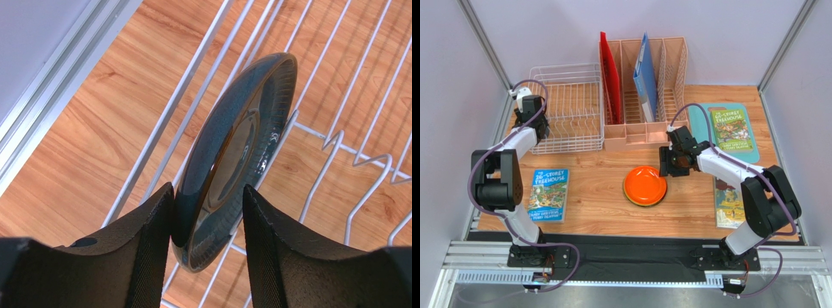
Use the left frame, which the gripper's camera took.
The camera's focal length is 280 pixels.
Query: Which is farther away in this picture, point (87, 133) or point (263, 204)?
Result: Point (87, 133).
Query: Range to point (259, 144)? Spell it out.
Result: Twenty-one centimetres.
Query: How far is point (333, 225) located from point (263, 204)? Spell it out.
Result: Sixteen centimetres.
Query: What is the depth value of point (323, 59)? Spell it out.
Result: Twenty-five centimetres.
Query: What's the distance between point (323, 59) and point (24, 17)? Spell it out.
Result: Twenty-seven centimetres.
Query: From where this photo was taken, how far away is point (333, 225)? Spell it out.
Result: Twenty-four centimetres.
